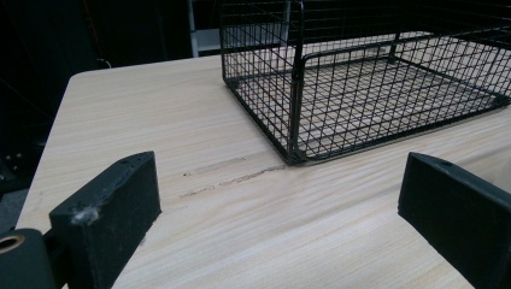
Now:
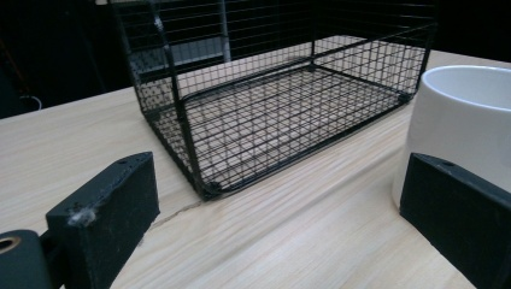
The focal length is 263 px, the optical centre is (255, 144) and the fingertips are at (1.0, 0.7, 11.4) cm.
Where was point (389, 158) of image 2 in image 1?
[486, 157]
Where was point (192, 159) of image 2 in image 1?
[294, 120]
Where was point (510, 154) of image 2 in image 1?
out of view
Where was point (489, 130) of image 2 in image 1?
out of view
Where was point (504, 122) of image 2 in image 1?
out of view
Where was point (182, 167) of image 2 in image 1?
[267, 132]
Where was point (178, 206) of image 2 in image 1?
[264, 166]
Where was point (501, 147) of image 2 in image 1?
out of view
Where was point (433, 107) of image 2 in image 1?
out of view
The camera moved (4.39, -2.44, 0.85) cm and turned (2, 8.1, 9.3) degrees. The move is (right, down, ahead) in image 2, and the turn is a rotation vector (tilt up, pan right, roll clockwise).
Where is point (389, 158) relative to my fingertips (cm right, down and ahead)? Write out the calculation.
Match in image 1: (486, 157)
Lens distortion: small
Without the rotation = (486, 157) rotated by (-2, -8.1, -9.3) degrees = (427, 134)
Shift in x = 427 - 389 = 38 px
Pixels from centre = 427 - 255 = 172 px
Depth = (focal length × move right - pixels from centre × move ahead) / shift = (263 × 4.39 - 172 × 0.85) / 38 = (1154.57 - 146.2) / 38 = 1008.37 / 38 = 26.5 cm
Right of the camera = (x - centre x) × depth / focal length = (389 - 255) × 26.5 / 263 = 13.5 cm
Down from the camera = (y - centre y) × depth / focal length = (158 - 144) × 26.5 / 263 = 1.4 cm
From the fingertips = (right, down, depth) - fingertips = (13.5, 1.4, 26.5) - (1.0, 0.7, 11.4) = (12.5, 0.7, 15.1) cm
Between the fingers? no
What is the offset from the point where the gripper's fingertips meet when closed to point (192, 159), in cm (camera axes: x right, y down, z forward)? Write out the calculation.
Match in image 1: (294, 120)
Lens distortion: small
Without the rotation = (294, 120) rotated by (-2, -8.1, -9.3) degrees = (253, 126)
Shift in x = 253 - 192 = 61 px
Pixels from centre = 253 - 255 = -2 px
Depth = (focal length × move right - pixels from centre × move ahead) / shift = (263 × 4.39 - (-2) × 0.85) / 61 = (1154.57 - (-1.7)) / 61 = 1156.27 / 61 = 19.0 cm
Right of the camera = (x - centre x) × depth / focal length = (192 - 255) × 19.0 / 263 = -4.6 cm
Down from the camera = (y - centre y) × depth / focal length = (159 - 144) × 19.0 / 263 = 1.1 cm
From the fingertips = (right, down, depth) - fingertips = (-4.6, 1.1, 19.0) - (1.0, 0.7, 11.4) = (-5.6, 0.4, 7.6) cm
Between the fingers? no
